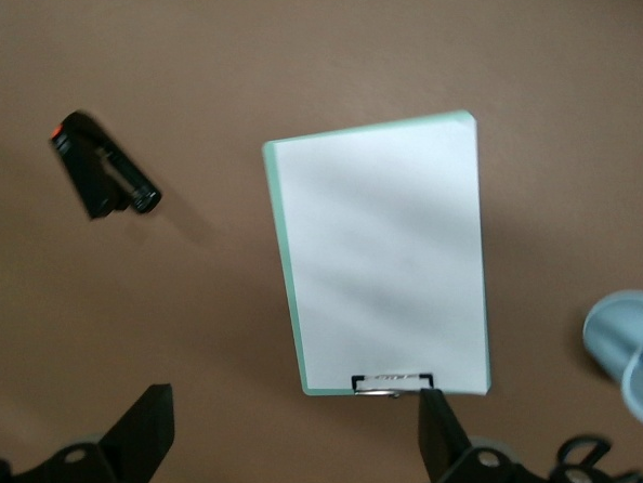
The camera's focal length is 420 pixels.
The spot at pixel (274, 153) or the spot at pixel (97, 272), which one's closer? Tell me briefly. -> The spot at pixel (274, 153), it seems.
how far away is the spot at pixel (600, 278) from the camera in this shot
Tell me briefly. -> Estimated at 422 mm.
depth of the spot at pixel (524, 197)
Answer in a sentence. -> I'd estimate 422 mm.
